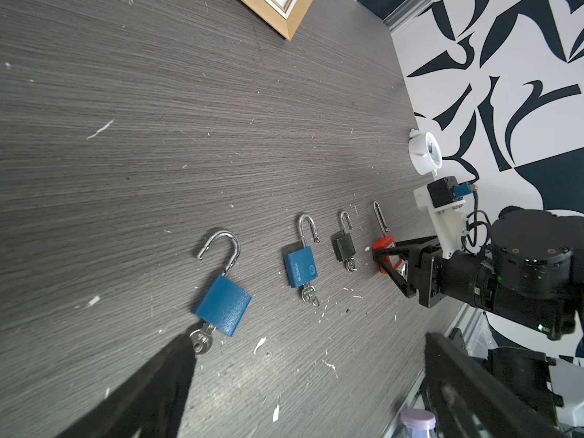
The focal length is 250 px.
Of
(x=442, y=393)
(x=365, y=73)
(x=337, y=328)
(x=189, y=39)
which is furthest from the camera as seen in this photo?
(x=365, y=73)

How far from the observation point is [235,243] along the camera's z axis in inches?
9.31

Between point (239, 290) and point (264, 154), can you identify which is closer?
point (239, 290)

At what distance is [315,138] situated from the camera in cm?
35.1

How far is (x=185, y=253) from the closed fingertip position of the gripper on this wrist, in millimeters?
152

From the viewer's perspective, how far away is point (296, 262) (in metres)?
0.269

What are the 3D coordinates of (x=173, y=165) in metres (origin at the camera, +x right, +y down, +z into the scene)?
(-0.104, -0.045, 0.221)

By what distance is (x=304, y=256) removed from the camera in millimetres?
277

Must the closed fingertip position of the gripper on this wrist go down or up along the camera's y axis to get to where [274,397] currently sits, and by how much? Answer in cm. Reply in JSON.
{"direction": "down", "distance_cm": 11.0}

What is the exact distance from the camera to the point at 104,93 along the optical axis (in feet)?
0.651

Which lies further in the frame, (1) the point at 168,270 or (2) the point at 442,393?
(1) the point at 168,270

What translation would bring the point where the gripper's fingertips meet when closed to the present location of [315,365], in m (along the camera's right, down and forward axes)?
(0.022, 0.103, 0.180)

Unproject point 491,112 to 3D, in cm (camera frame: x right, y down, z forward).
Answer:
(48.9, -24.5, 56.3)

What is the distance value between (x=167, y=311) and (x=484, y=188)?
73.1cm

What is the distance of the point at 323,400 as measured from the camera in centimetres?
27.2

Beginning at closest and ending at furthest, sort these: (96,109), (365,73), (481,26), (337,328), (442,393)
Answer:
1. (442,393)
2. (96,109)
3. (337,328)
4. (365,73)
5. (481,26)

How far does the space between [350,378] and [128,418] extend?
293mm

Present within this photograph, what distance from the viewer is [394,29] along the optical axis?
67.6 cm

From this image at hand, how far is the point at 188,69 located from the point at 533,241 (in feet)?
1.152

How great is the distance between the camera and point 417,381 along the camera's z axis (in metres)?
0.388

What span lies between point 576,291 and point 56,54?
1.498ft

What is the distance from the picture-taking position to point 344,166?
383mm

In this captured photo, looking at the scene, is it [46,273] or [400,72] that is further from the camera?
[400,72]

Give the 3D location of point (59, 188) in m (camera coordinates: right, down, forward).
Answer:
(-0.155, -0.019, 0.173)

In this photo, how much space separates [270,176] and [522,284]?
0.866 ft

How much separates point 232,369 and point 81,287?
12.7 cm

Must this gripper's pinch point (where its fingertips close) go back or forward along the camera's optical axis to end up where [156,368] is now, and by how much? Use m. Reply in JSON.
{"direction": "back", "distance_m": 0.017}
